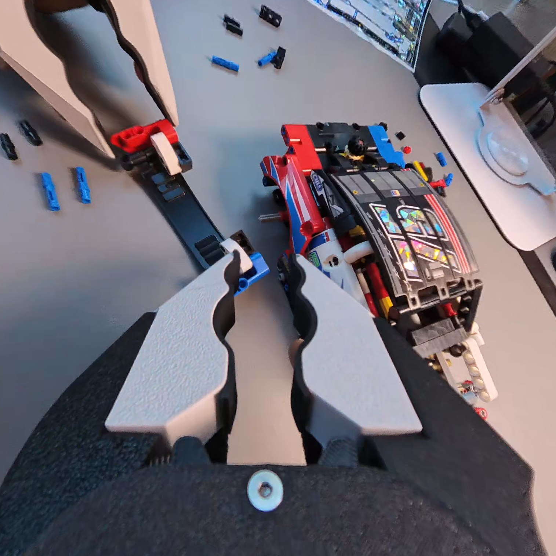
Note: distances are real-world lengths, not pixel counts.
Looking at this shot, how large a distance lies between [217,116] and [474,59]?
39.3 cm

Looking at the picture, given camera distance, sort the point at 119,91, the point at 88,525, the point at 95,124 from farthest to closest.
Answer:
the point at 119,91 → the point at 95,124 → the point at 88,525

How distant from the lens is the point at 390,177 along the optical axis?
19.6cm

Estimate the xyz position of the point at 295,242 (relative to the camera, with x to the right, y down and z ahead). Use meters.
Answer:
(0.010, -0.022, 0.187)

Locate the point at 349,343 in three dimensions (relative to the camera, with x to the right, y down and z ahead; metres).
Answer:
(0.020, 0.019, 0.084)

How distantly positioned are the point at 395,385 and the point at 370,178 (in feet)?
0.492

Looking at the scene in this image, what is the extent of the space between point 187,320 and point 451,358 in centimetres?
21.9

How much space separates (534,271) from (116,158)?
41.1 cm

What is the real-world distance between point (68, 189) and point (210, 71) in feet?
0.528

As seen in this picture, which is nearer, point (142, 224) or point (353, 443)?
point (353, 443)

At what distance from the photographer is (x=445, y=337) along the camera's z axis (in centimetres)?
18.1

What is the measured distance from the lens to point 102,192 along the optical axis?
187mm

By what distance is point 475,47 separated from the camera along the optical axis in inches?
15.80

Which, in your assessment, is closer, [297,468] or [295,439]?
[297,468]

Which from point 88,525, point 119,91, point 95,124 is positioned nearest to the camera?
point 88,525

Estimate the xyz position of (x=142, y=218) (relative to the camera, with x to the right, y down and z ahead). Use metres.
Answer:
(-0.089, -0.039, 0.191)

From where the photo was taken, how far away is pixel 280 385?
0.188m

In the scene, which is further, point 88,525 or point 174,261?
point 174,261

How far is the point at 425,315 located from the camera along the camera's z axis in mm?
196

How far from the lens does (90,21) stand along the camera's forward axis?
22.7 centimetres

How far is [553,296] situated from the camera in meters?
0.324

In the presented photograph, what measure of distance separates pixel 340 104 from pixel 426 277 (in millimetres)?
224

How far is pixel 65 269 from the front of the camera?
0.164 metres
